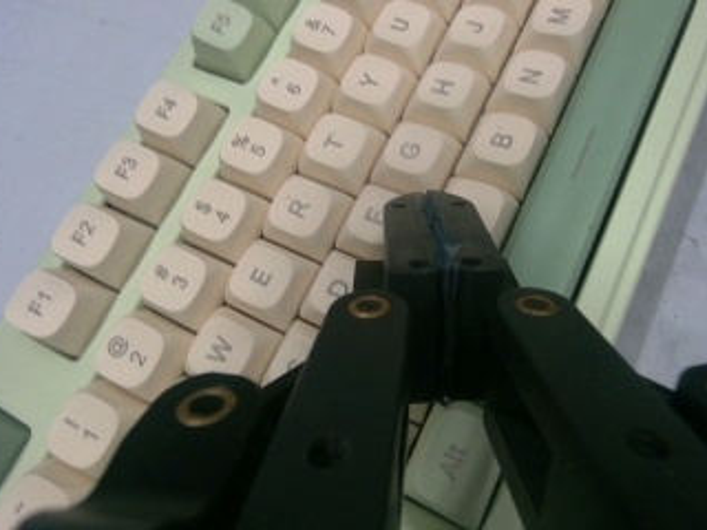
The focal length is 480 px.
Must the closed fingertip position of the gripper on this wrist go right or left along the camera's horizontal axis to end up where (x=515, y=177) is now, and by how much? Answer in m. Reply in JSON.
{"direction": "right", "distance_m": 0.022}

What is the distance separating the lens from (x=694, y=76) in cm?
10.9

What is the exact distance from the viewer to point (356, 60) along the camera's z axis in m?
0.125

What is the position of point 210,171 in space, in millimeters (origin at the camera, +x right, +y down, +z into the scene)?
(-37, -25, 130)

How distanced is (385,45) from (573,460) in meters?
0.109

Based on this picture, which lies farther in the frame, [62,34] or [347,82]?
[62,34]

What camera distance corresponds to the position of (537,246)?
100mm

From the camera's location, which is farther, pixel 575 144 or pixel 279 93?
pixel 279 93

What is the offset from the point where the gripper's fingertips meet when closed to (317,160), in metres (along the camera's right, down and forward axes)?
(-0.024, -0.021, 0.012)

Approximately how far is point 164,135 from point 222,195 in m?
0.025

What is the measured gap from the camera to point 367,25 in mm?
130

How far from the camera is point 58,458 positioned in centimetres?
11.0

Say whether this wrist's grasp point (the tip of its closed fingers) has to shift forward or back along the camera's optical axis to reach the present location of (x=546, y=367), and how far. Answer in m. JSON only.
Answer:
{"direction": "back", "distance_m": 0.046}

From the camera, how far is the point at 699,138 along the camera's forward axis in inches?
4.83

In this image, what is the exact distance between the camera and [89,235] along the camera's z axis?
0.407 feet

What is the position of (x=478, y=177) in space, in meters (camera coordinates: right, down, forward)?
(0.029, -0.020, 0.108)

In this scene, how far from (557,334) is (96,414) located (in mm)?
100

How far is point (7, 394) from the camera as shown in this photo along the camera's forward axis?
127mm

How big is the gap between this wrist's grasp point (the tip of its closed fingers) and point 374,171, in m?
0.023

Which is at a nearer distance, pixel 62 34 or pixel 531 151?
pixel 531 151

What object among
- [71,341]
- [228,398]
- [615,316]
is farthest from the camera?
[71,341]

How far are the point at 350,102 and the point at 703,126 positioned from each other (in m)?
0.098

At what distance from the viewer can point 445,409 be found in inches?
3.59

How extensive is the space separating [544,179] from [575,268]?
0.021 metres

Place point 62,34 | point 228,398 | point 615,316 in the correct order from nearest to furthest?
point 228,398
point 615,316
point 62,34

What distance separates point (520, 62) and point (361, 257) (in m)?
0.062

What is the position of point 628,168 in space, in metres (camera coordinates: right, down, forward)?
(0.065, -0.023, 0.106)
